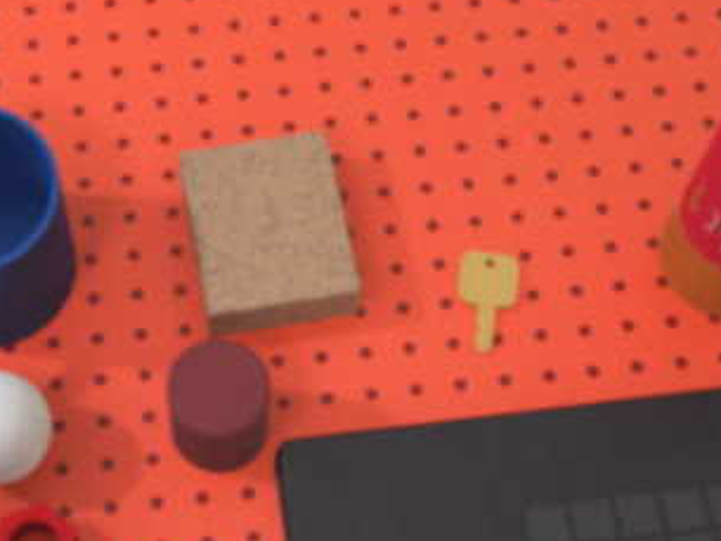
Query: Looking at this photo, what's the depth of the cylinder seen at <218, 405>? No need to be exact. Spell it out.
Result: Six hundred twenty-six millimetres.
Query: How far is pixel <332, 313> from me, looking through this camera? No need to be exact. Spell it out.
Result: Six hundred ninety-four millimetres.
Query: camera to pixel <577, 485> distance pls
No need to be exact. Spell it out.
Result: Six hundred sixty-three millimetres.
